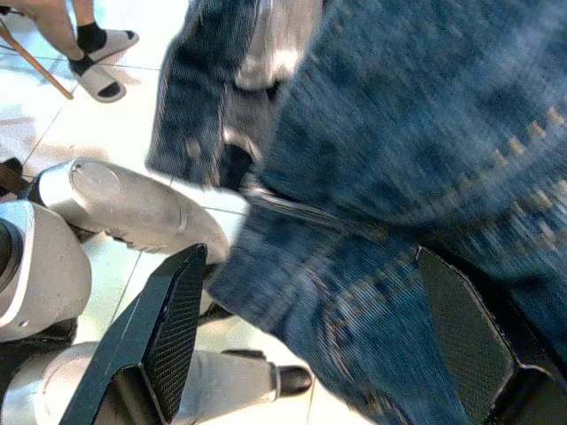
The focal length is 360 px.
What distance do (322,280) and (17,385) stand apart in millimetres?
312

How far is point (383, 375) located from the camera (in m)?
0.122

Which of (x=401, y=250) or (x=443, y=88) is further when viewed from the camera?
(x=401, y=250)

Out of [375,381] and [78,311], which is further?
[78,311]

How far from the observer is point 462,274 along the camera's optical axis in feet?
0.297

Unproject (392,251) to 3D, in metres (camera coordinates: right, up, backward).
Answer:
(0.036, -0.015, -0.117)

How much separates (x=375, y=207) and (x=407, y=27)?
1.90 inches

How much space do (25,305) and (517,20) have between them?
1.151ft

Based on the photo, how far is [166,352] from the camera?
78 mm

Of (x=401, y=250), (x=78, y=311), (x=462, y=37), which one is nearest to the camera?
(x=462, y=37)

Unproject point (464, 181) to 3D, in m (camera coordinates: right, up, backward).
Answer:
(0.045, 0.006, -0.089)

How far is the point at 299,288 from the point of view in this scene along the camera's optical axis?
148mm

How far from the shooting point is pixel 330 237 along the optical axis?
0.438ft

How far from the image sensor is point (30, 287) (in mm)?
289

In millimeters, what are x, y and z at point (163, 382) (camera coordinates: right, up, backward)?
(-25, -37, -76)

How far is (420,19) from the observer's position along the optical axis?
8.0 cm

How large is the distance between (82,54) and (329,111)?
1257 millimetres

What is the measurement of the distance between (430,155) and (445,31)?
0.028 metres

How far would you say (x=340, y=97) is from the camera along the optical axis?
3.69 inches

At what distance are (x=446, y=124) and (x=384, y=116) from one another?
0.015 meters

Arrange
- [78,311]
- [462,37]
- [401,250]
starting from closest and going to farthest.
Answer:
[462,37] < [401,250] < [78,311]

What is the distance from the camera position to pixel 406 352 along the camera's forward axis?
0.377 feet

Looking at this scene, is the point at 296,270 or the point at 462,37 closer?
the point at 462,37
